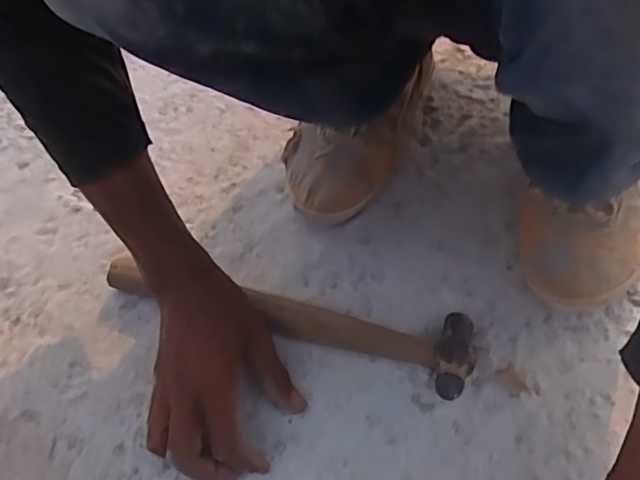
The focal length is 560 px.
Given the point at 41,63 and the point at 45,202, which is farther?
the point at 45,202

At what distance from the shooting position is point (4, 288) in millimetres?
540

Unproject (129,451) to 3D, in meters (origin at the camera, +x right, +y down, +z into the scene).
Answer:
(-0.153, 0.169, 0.452)

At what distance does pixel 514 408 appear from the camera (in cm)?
45.0

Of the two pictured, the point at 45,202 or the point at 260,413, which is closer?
the point at 260,413

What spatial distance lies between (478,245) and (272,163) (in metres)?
0.23

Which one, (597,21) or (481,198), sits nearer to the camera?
(597,21)

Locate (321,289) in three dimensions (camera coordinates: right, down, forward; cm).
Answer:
(0.1, 4.6, 52.5)

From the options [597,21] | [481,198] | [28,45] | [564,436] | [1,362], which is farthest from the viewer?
[481,198]

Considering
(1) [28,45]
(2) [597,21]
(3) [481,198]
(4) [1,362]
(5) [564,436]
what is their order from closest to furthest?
1. (2) [597,21]
2. (1) [28,45]
3. (5) [564,436]
4. (4) [1,362]
5. (3) [481,198]

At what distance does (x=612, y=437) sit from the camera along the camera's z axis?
434 mm

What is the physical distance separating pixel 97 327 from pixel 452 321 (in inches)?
12.51

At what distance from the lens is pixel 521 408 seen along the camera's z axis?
0.45 metres

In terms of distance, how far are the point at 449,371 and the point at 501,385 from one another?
55 mm

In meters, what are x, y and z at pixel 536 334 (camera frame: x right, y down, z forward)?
(0.186, 0.081, 0.485)

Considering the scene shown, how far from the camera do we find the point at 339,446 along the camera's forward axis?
0.45 metres

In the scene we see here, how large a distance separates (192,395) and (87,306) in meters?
0.17

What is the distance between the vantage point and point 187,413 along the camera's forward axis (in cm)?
41.5

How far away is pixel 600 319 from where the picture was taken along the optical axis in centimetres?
48.7

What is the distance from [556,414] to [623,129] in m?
0.30

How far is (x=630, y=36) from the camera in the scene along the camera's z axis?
0.17 meters

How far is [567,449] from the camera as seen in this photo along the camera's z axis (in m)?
0.43

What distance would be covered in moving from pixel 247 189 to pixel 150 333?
0.18 metres
